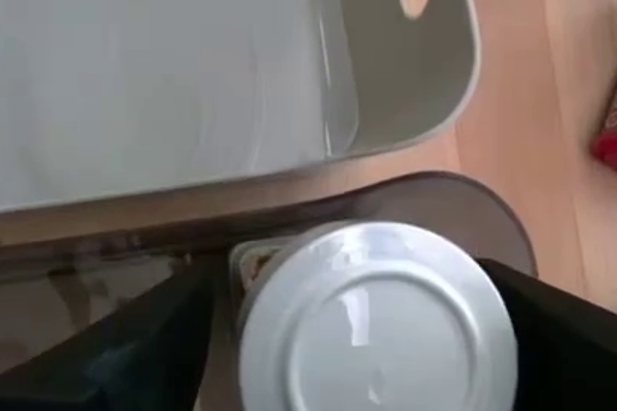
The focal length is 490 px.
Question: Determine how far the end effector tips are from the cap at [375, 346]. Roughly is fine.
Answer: 3 cm.

